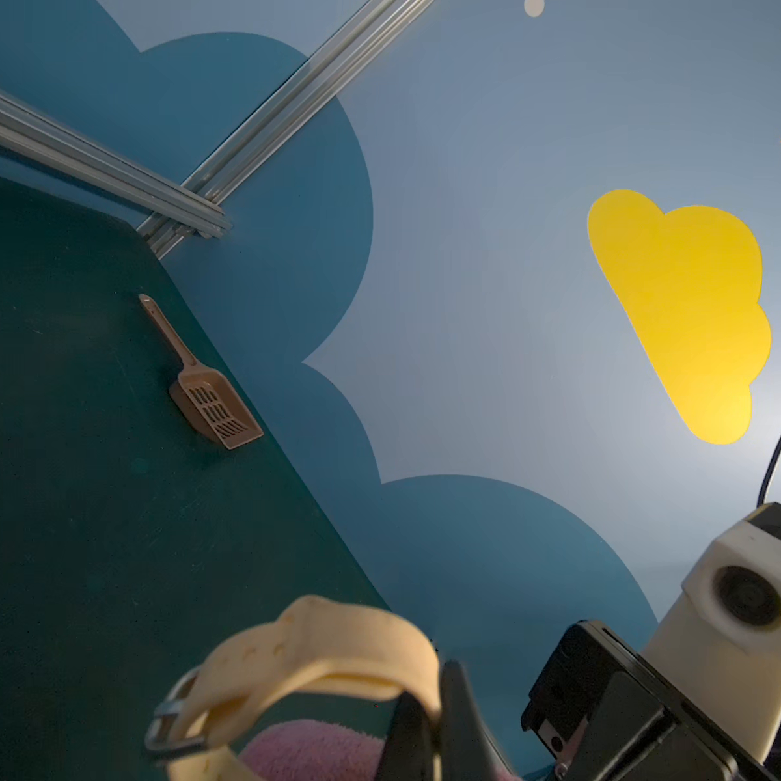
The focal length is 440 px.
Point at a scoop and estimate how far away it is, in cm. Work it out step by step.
Position in the image: (212, 398)
Edge pixels: (138, 301), (239, 446)
Apparent span = sqrt((239 - 138)**2 + (446 - 301)**2) = 177 px
Real span ~ 19.6 cm
Distance = focal length * real span / apparent span = 440 * 19.6 / 177 = 48.7 cm
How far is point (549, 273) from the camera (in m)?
0.576
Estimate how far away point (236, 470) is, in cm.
50.7
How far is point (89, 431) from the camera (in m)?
0.370
